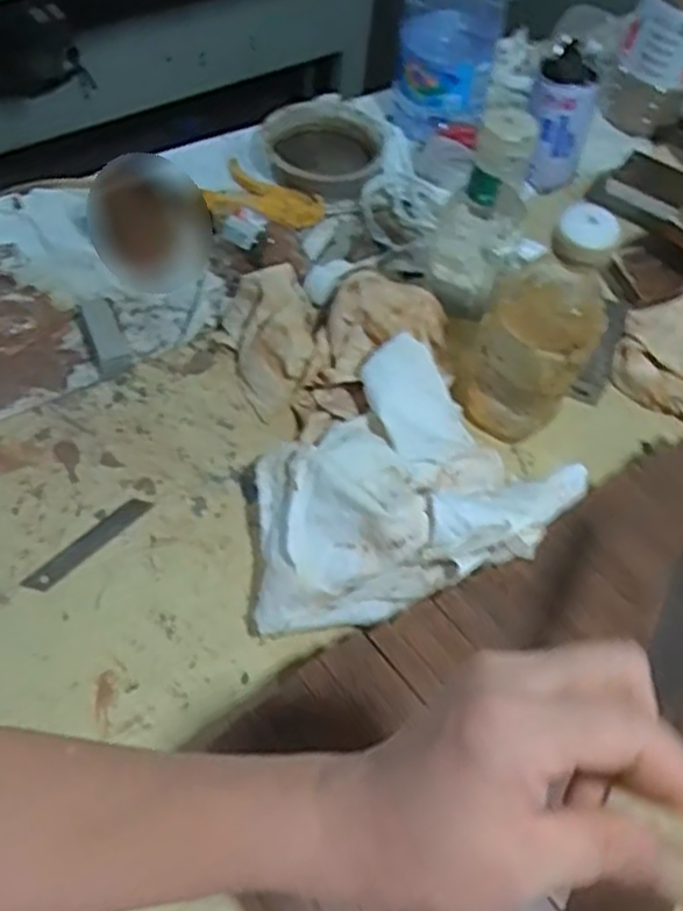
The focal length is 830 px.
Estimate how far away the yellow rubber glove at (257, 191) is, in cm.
83.5
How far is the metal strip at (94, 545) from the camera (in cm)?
59.3
